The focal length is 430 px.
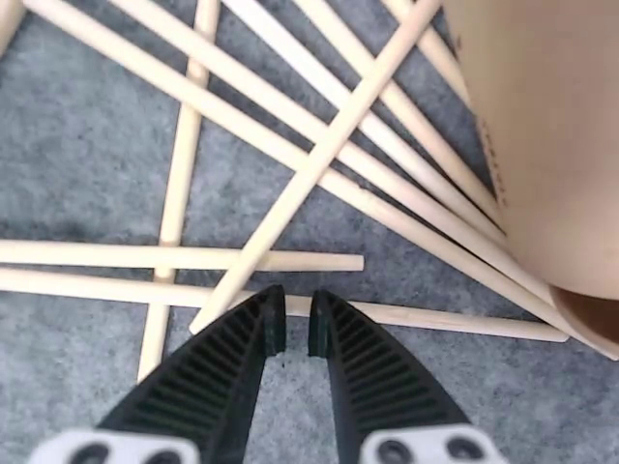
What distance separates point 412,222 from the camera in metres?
0.12

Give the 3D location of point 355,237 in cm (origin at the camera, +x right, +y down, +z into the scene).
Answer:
(1.1, 0.1, 12.8)

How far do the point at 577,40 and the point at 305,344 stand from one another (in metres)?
0.10

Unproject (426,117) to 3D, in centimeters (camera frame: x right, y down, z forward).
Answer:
(3.0, -3.3, 12.5)

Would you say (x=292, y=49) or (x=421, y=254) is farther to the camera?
(x=421, y=254)

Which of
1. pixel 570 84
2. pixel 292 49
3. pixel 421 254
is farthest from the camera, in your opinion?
pixel 421 254

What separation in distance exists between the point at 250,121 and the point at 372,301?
2.50 inches

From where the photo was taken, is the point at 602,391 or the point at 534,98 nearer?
the point at 534,98

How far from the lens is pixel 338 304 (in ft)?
0.37

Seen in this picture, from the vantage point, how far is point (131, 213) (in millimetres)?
119

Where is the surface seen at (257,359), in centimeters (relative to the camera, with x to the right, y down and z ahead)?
(-1.5, 3.0, 10.2)

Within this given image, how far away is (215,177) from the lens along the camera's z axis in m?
0.12

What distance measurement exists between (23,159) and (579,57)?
0.13 m

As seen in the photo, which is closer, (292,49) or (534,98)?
(534,98)

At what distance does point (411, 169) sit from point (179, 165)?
6.3 centimetres

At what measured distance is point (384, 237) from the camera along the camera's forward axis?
0.13 metres

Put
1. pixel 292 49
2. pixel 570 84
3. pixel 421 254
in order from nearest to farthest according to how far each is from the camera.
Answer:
pixel 570 84, pixel 292 49, pixel 421 254

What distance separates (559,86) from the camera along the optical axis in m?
0.07

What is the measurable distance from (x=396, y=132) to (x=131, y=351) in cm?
9.8

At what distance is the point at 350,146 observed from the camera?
0.12m

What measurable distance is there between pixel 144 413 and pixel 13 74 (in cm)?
9.1

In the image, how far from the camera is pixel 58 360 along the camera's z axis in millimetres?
125

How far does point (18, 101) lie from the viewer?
0.11 m
